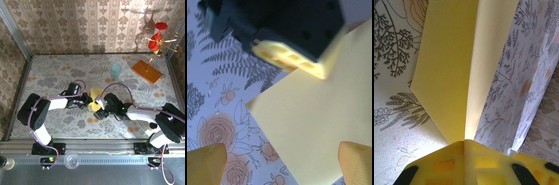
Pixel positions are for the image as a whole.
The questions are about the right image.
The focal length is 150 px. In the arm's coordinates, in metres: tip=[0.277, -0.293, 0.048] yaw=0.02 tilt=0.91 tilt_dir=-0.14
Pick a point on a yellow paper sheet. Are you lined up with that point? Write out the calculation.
Yellow paper sheet: at (447, 69)
Where the gripper would land if it went straight down: (445, 135)
Gap right in the image ≈ 0.006 m
Gap up in the image ≈ 0.048 m
Image right, in the arm's axes = (cos(yaw), sin(yaw)) = (cos(0.02), sin(0.02)) = (1.000, 0.020)
Image up, in the arm's axes = (-sin(yaw), cos(yaw)) = (-0.020, 1.000)
Move = gap right * image right + gap up * image up = 0.006 * (1.000, 0.020) + 0.048 * (-0.020, 1.000) = (0.005, 0.048) m
Target = tip + move = (0.277, -0.293) + (0.005, 0.048) = (0.282, -0.245) m
Length of the move = sqrt(0.005^2 + 0.048^2) = 0.048 m
Lined up (within 0.02 m)? 0.048 >= 0.02, so no
